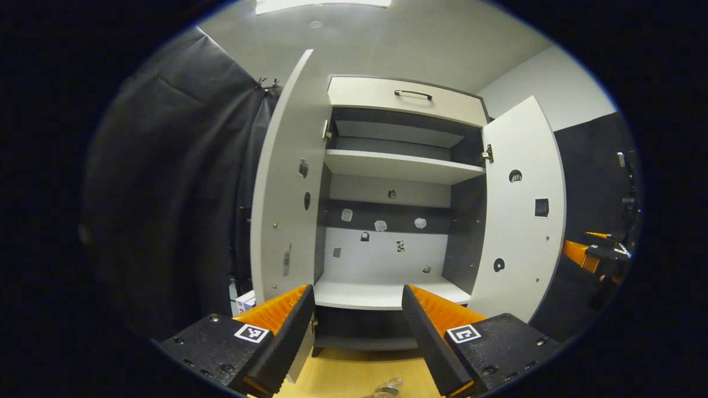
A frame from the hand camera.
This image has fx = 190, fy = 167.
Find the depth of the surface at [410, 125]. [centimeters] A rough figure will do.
It's about 54 centimeters away.

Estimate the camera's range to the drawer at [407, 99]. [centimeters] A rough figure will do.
Around 46 centimeters.

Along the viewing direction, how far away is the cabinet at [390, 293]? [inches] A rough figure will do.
Estimated at 20 inches.

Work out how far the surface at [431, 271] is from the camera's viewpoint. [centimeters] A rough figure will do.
It's about 65 centimeters away.

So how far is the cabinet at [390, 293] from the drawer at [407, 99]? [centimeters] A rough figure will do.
66 centimeters or so.

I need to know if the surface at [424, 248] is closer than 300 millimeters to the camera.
nope

